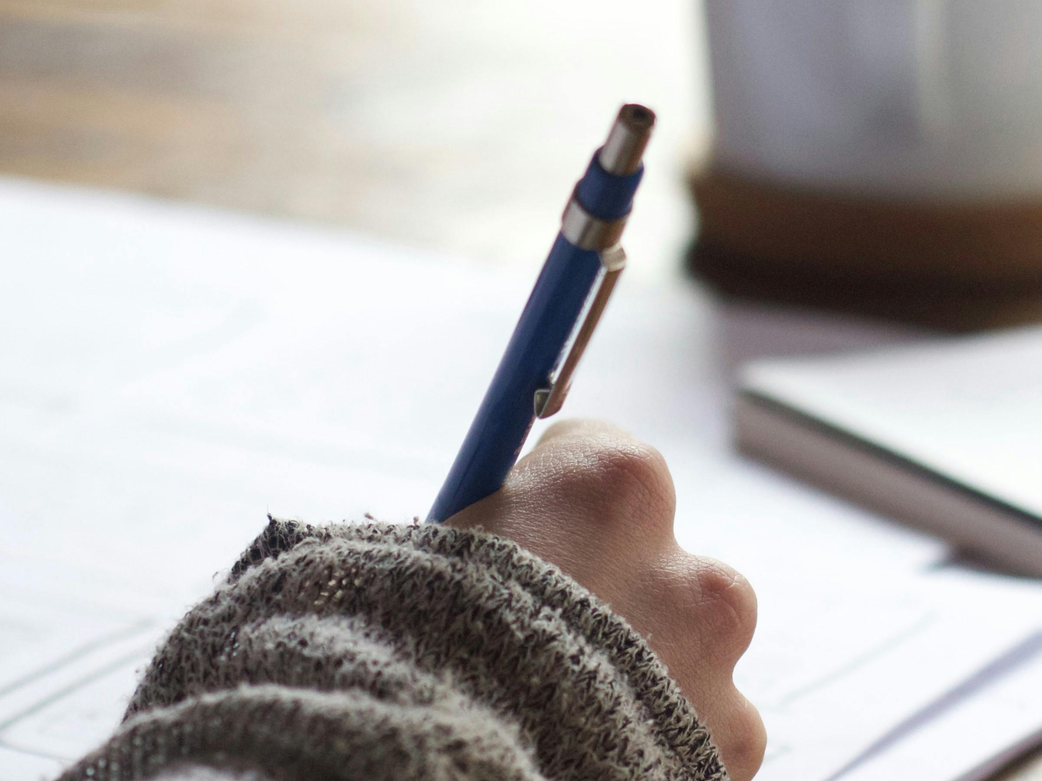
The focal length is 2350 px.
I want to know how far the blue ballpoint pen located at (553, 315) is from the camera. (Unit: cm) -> 42.0 cm
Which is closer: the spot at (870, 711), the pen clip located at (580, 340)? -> the pen clip located at (580, 340)
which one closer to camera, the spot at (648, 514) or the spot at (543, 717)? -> the spot at (543, 717)
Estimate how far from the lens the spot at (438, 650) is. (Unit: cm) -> 38.2 cm
